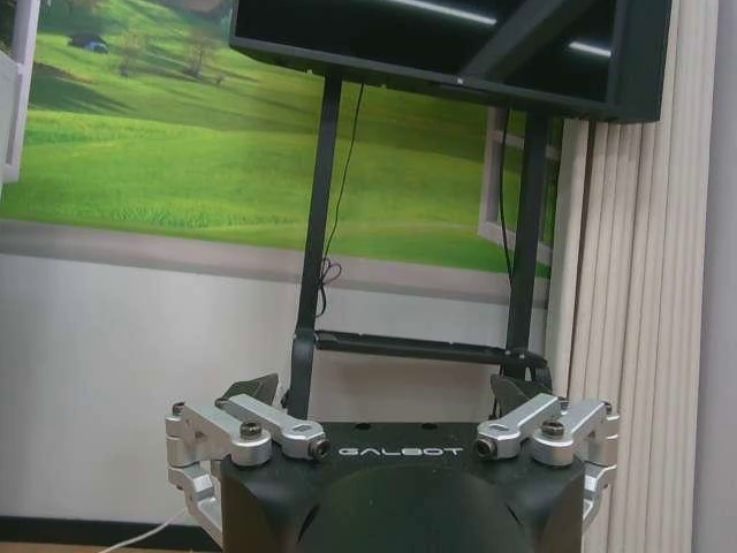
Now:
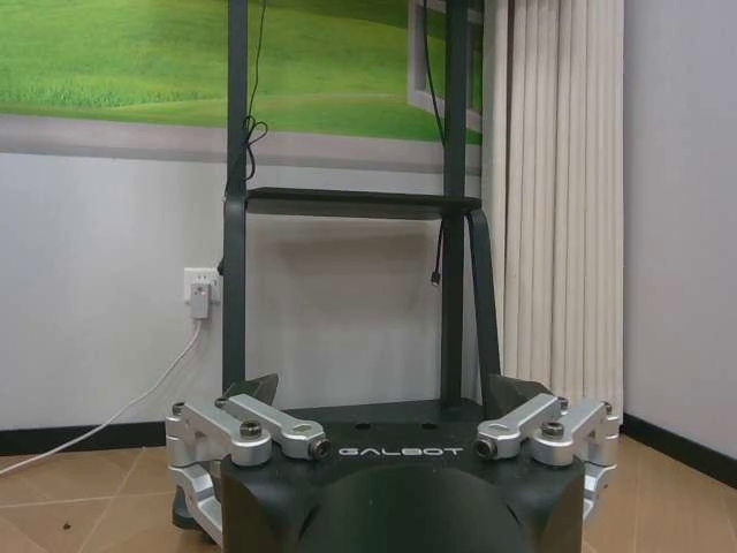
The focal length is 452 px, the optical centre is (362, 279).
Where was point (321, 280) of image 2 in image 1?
[377, 402]
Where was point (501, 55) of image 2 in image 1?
[577, 202]
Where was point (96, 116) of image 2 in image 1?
[187, 236]
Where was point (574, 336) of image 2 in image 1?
[635, 493]
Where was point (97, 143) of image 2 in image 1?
[185, 260]
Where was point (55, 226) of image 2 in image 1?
[140, 333]
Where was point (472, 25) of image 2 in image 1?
[549, 161]
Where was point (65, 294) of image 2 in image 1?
[140, 396]
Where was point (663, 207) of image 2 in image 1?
out of view
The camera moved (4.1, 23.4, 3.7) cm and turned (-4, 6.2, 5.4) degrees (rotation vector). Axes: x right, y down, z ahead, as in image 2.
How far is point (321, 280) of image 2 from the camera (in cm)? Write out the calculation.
Same point in image 1: (377, 402)
Lens distortion: small
With the camera's turn undone = (377, 402) rotated by (4, -6.2, -5.4) degrees = (338, 369)
Shift in y = 369 - 280 = 89 px
Pixels from centre = 369 - 279 = 90 px
Depth = (focal length × move down - pixels from centre × move ahead) / shift = (452 × 23.4 - 90 × 3.7) / 89 = (10576.8 - 333) / 89 = 10243.8 / 89 = 115.1 cm
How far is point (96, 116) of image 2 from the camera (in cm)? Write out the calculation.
Same point in image 1: (187, 236)
Lens distortion: small
With the camera's turn undone = (187, 236) rotated by (4, -6.2, -5.4) degrees = (121, 221)
Shift in y = 221 - 116 = 105 px
Pixels from centre = 221 - 279 = -58 px
Depth = (focal length × move down - pixels from centre × move ahead) / shift = (452 × 23.4 - (-58) × 3.7) / 105 = (10576.8 - (-214.6)) / 105 = 10791.4 / 105 = 102.8 cm
